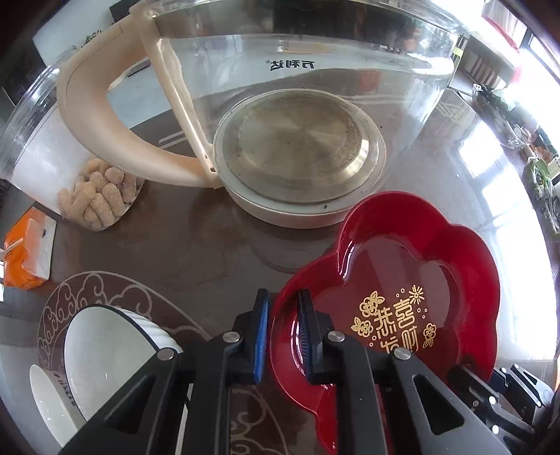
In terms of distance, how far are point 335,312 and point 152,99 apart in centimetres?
35.7

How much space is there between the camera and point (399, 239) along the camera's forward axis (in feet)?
0.484

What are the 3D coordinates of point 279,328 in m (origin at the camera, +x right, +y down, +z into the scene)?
(-0.002, 0.051, 0.118)

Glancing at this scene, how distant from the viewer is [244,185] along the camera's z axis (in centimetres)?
13.6

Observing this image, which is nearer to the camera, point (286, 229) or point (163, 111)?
point (286, 229)

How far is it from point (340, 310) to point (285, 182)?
9.1cm

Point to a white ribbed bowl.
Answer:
[104, 356]

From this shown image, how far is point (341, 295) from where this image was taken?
5.42 inches

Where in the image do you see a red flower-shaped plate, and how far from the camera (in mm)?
[402,280], 140 mm

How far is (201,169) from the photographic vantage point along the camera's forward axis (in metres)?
0.139

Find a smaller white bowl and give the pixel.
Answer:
[46, 395]

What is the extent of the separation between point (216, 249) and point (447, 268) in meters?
0.188

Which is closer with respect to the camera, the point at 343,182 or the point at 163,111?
the point at 343,182

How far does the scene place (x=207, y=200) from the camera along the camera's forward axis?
16.6 cm

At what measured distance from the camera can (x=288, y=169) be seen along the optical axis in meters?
0.132

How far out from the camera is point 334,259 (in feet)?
0.369

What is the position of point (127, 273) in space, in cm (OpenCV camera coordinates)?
(-13.3, 2.8, 14.7)

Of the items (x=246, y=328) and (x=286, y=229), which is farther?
(x=286, y=229)

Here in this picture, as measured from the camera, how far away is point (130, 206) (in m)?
0.164

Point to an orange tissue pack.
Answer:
(27,252)

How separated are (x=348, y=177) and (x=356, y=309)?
0.290 ft

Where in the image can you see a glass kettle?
[298,139]
